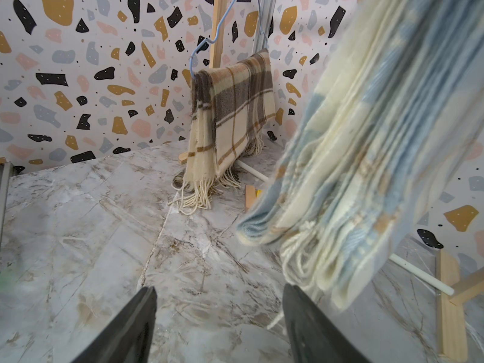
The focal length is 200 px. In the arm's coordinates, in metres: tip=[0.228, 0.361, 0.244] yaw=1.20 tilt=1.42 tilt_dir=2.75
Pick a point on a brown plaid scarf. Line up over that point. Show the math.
Brown plaid scarf: pixel (233, 116)
Going straight down, the gripper lands: below the image
Gap right in the image: about 0.024 m
Gap up in the image: about 0.349 m
Image right, in the arm's axes = (cos(yaw), sin(yaw)) = (cos(1.20), sin(1.20)) = (0.362, 0.932)
Image up, in the arm's axes = (-sin(yaw), cos(yaw)) = (-0.932, 0.362)
Move = gap right * image right + gap up * image up = 0.024 * (0.362, 0.932) + 0.349 * (-0.932, 0.362) = (-0.317, 0.149) m
Goal = tip + move = (0.228, 0.361) + (-0.317, 0.149) = (-0.089, 0.510) m
Length of the move = sqrt((-0.317)^2 + 0.149^2) = 0.350 m
Lined up to begin with (within 0.02 m)? 0.350 >= 0.02, so no
